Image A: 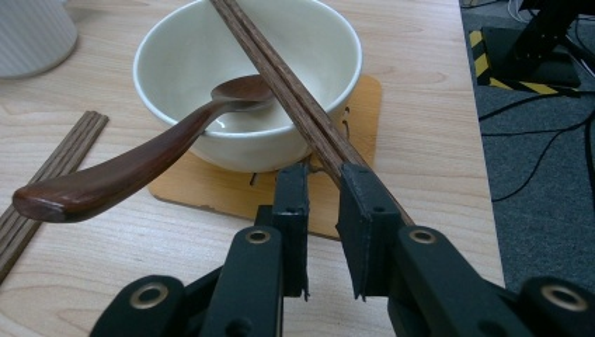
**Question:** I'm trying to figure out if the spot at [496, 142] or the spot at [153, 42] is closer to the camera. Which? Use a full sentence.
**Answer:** Between the spot at [496, 142] and the spot at [153, 42], the one closer to the camera is the spot at [153, 42].

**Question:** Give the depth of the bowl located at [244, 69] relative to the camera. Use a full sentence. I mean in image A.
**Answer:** The scene depth at the bowl located at [244, 69] is 222 mm.

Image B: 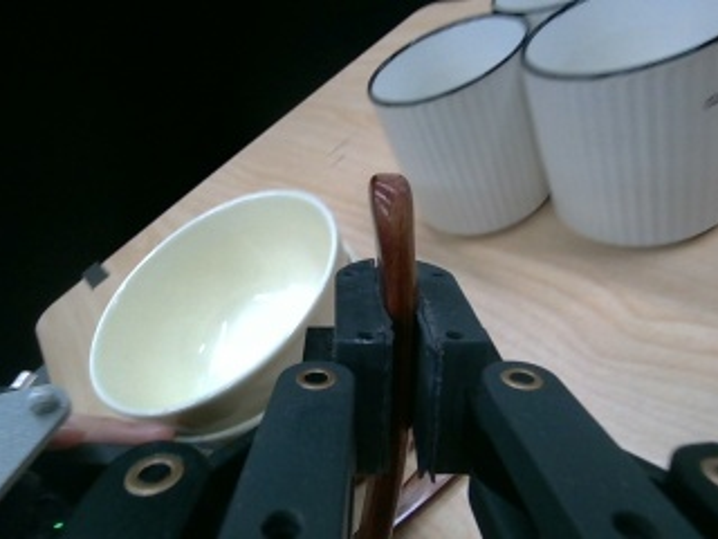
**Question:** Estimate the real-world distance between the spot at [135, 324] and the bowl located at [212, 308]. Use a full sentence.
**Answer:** A string stretched from the spot at [135, 324] to the bowl located at [212, 308] would measure 39 mm.

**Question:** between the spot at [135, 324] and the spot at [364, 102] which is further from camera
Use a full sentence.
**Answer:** In terms of distance to the camera, between the spot at [135, 324] and the spot at [364, 102] the larger belongs to the spot at [364, 102].

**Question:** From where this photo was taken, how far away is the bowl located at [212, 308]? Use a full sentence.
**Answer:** From the viewpoint of this photo, the bowl located at [212, 308] is 258 mm away.

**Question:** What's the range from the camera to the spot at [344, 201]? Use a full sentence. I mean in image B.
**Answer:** The range from the camera to the spot at [344, 201] is 382 mm.

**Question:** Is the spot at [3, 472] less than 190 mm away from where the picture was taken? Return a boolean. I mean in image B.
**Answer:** True

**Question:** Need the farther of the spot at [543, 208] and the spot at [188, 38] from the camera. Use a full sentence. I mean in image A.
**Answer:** Between the spot at [188, 38] and the spot at [543, 208], the one that lies farther from the camera is the spot at [543, 208].

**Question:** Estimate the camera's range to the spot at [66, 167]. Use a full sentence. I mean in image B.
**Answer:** Measured from the camera, the spot at [66, 167] is 687 mm away.

